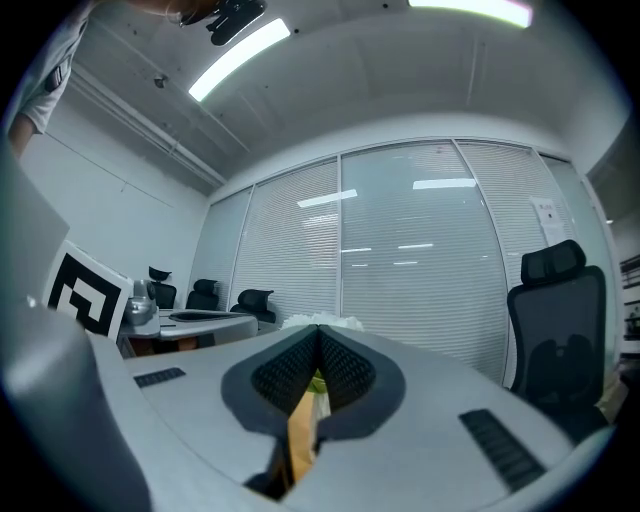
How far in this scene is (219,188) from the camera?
2.10 m

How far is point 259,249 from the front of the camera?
1.32m

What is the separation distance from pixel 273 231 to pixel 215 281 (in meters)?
0.83

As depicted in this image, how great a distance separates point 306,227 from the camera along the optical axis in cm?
118.3

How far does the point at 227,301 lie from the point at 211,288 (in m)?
0.23

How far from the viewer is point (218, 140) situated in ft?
5.89

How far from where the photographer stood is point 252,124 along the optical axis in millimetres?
1884

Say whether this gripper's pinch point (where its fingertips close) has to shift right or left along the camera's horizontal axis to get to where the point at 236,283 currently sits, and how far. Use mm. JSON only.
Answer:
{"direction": "left", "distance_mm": 805}

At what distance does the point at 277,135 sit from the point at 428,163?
6.866 feet

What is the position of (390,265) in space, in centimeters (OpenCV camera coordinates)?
(41.4, 7.8, 86.0)

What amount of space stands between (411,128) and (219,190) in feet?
8.86

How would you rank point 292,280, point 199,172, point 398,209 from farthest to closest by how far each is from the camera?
point 199,172, point 292,280, point 398,209

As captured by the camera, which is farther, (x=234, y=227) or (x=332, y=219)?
(x=234, y=227)

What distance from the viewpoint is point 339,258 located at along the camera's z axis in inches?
39.25

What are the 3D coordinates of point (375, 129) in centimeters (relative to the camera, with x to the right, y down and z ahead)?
(53.5, -122.3, 120.6)

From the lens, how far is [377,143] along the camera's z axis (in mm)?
1132

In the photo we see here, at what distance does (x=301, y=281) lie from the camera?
41.86 inches

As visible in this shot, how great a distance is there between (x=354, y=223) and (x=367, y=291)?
46.9 cm

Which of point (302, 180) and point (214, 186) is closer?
point (302, 180)

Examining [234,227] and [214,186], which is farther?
[214,186]

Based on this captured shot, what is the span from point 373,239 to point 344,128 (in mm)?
1352

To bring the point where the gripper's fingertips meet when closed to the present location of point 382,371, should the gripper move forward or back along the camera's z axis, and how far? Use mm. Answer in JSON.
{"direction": "back", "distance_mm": 49}

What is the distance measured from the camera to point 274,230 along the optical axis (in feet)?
4.31

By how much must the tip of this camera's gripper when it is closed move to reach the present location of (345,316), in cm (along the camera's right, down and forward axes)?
(15.4, 33.8, 77.1)

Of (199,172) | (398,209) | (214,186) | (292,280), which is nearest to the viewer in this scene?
(398,209)

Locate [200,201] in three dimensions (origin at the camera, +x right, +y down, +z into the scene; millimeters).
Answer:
(-1998, -845, 2033)

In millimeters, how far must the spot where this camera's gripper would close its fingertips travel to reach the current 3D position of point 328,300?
882
